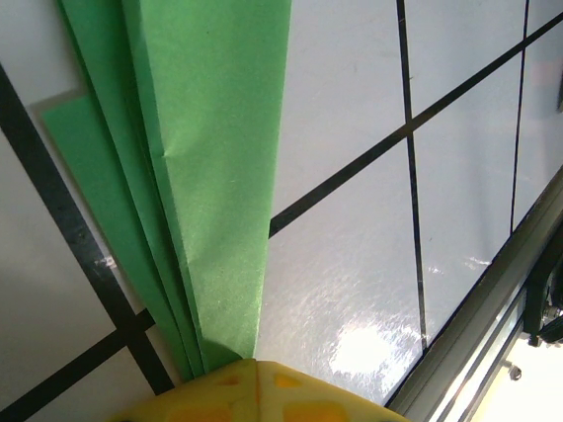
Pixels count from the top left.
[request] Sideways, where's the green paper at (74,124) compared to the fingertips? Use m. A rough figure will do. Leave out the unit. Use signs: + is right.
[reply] -0.03
